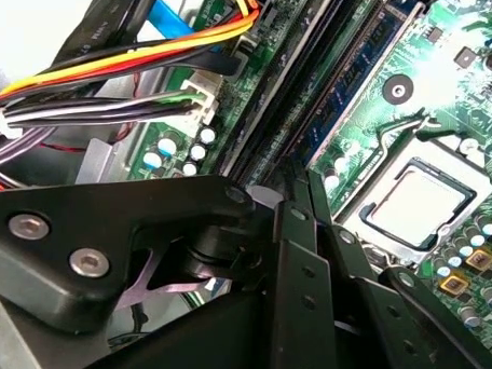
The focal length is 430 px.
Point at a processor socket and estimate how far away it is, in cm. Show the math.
Pixel: (424, 189)
Opposite edges: (379, 246), (458, 148)
Size in the image = √((458 − 379)² + (246 − 148)²) = 126 px
Physical size ≈ 5.6 cm
Depth = focal length × physical size / size in the image = 430 × 5.6 / 126 = 19.1 cm
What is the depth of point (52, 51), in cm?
18.4
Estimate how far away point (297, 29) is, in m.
0.146
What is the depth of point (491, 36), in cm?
15.3
